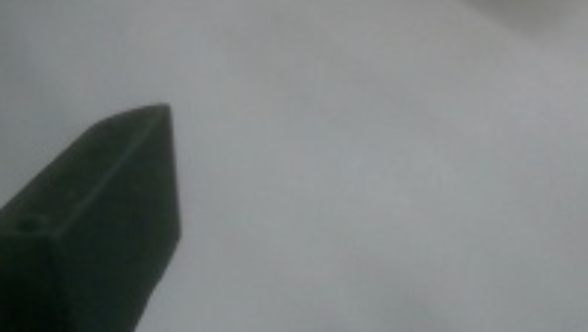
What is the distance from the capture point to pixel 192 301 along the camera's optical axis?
0.660 ft

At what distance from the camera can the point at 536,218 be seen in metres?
0.201

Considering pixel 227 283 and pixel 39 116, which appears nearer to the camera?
pixel 227 283

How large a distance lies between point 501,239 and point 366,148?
0.057 m

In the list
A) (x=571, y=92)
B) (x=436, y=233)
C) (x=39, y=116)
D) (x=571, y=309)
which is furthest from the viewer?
(x=39, y=116)

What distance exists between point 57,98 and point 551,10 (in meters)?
0.210

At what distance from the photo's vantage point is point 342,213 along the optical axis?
21.3 centimetres

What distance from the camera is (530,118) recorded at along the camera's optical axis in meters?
0.227

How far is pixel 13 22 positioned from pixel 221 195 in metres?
0.152

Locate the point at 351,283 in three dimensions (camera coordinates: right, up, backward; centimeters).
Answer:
(1.8, -3.5, -19.7)

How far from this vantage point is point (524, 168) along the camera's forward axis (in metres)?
0.213

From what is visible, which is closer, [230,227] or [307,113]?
[230,227]

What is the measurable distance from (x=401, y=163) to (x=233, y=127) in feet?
0.213

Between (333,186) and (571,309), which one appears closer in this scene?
(571,309)

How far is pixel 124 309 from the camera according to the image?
0.083 m

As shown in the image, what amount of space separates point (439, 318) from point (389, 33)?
12.8cm

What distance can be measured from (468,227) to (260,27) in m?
0.131

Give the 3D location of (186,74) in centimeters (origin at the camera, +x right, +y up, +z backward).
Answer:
(-4.3, 3.8, -26.5)

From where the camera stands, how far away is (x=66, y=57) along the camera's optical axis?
281 mm

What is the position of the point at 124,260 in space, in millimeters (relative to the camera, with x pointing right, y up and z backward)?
(-21, -11, -82)

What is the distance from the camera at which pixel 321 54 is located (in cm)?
26.2

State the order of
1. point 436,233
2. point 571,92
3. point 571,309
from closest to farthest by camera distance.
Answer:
point 571,309 → point 436,233 → point 571,92

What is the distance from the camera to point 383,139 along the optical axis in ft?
0.754
